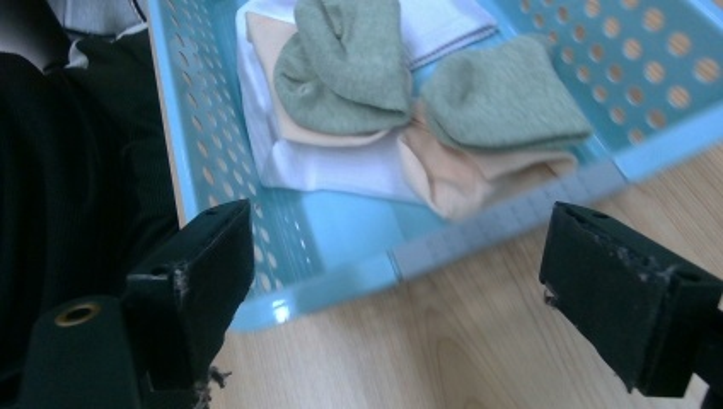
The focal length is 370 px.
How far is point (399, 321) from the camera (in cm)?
19.1
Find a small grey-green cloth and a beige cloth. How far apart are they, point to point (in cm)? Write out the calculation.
Small grey-green cloth: at (341, 75), depth ≈ 19.5 cm
Beige cloth: at (461, 179), depth ≈ 19.5 cm
Gap across the image ≈ 8.3 cm
Depth gap = 19.5 − 19.5 = 0.0 cm
Distance = √(gap across the image² + depth gap²) = √(8.3² + 0.0²) = 8.3 cm
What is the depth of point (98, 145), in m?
0.280
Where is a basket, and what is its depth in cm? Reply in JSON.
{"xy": [638, 58], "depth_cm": 16.6}
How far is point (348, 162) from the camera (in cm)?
21.7
